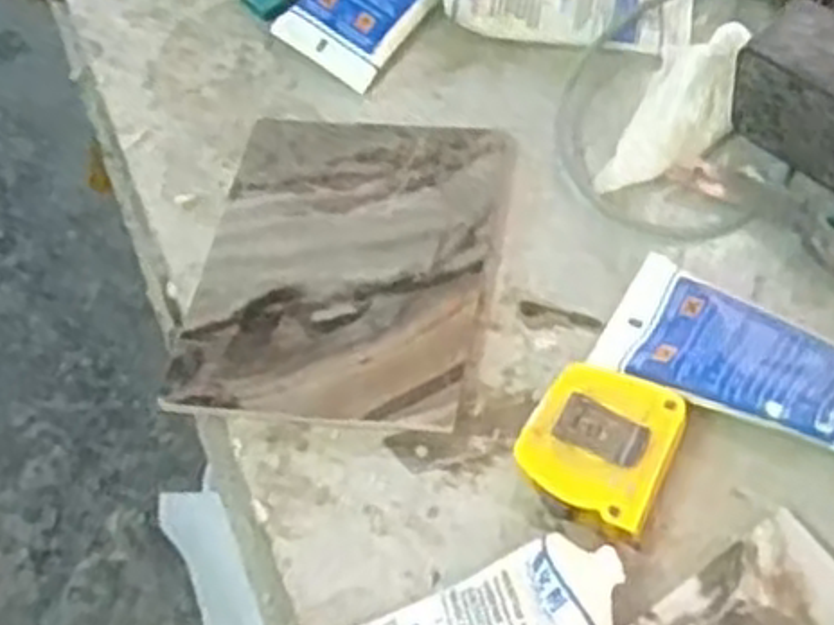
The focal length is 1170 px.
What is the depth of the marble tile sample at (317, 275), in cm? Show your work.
Edge pixels: (162, 401), (512, 141)
Real size ~ 18.7 cm
Size in the image = sqrt((512 - 162)**2 + (401 - 141)**2) = 436 px
Distance = focal length * real size / size in the image = 1170 * 18.7 / 436 = 50.2 cm
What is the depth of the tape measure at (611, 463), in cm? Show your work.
Edge pixels: (632, 376), (573, 514)
Real size ~ 5.7 cm
Size in the image = sqrt((632 - 573)**2 + (514 - 376)**2) = 150 px
Distance = focal length * real size / size in the image = 1170 * 5.7 / 150 = 44.5 cm
